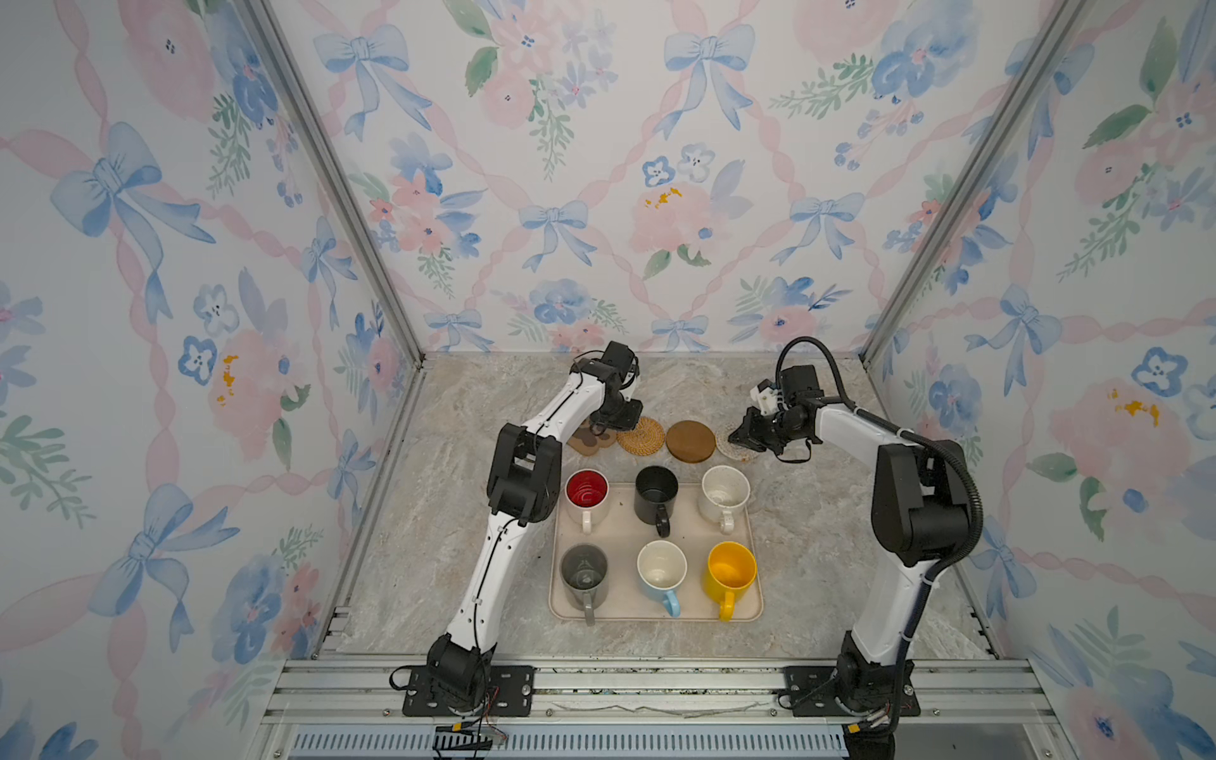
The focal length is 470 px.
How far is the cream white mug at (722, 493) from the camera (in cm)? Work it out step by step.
Opposite edges: (707, 518), (738, 468)
Physical span: about 11.6 cm
Apparent span = sqrt((738 - 707)^2 + (518 - 468)^2) = 59 px
Distance = focal length * physical span / apparent span = 470 * 11.6 / 59 = 92.4 cm
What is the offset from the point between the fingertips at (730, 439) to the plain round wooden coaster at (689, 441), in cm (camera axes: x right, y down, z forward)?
-7.8, 1.0, 5.8
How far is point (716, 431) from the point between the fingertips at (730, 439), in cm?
8.0
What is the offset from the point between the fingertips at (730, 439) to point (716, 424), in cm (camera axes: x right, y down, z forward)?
-0.9, -2.7, 9.5
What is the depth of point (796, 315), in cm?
117.5
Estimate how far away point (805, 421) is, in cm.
76.6
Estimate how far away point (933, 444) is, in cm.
56.4
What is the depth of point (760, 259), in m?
1.054
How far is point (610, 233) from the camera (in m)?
1.011
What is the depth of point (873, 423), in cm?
64.5
